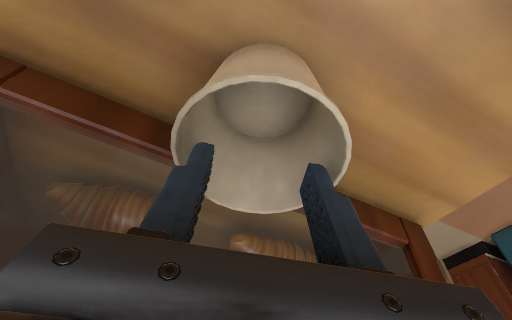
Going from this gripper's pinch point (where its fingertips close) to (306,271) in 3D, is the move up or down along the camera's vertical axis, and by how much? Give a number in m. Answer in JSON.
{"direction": "down", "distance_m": 0.022}

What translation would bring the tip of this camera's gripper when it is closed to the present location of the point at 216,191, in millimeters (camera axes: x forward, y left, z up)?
(33, 29, -17)

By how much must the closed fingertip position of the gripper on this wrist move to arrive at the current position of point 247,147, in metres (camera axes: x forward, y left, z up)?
(0.073, 0.009, 0.016)

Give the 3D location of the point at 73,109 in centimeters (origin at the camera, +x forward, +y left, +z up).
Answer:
(18.9, 13.0, 3.6)

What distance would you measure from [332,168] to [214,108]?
105 mm

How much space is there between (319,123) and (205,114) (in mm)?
84

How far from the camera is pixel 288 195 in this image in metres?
0.190

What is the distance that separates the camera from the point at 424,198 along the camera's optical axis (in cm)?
28.1

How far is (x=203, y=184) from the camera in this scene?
112mm

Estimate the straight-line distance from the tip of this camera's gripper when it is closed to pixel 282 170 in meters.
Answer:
0.058

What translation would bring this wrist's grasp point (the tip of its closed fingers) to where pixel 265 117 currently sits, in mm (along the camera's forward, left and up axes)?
(69, -6, 41)

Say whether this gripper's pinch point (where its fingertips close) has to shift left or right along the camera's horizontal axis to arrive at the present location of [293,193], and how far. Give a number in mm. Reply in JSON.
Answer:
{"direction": "right", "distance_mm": 25}

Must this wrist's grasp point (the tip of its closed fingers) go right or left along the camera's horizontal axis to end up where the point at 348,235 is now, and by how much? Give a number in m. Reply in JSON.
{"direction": "right", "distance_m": 0.033}

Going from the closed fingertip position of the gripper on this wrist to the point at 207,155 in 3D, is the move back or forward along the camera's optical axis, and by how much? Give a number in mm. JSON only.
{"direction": "back", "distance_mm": 20}

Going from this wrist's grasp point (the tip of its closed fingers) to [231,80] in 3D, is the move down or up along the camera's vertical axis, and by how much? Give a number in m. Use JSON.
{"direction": "up", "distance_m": 0.042}

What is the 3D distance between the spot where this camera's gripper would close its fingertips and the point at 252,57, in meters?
0.065

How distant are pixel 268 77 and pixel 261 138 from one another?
116 mm

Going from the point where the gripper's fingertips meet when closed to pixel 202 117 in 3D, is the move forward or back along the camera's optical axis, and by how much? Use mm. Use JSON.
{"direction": "forward", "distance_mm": 37}

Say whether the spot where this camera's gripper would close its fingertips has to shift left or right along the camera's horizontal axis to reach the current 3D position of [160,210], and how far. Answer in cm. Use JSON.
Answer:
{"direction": "left", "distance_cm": 3.4}

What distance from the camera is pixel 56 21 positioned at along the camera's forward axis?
7.12 inches
